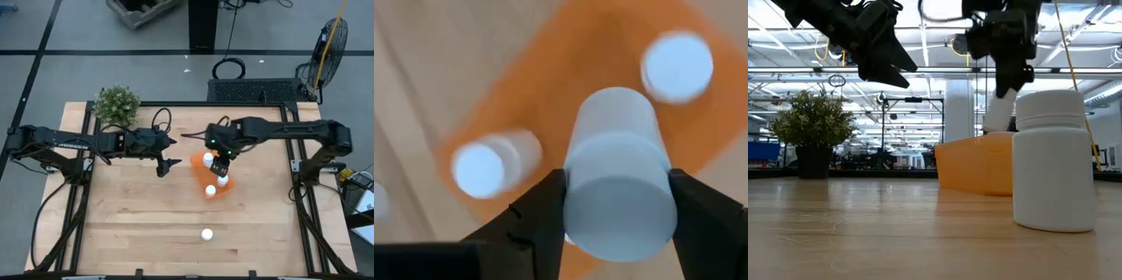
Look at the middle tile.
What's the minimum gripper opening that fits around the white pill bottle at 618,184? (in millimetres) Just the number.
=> 32
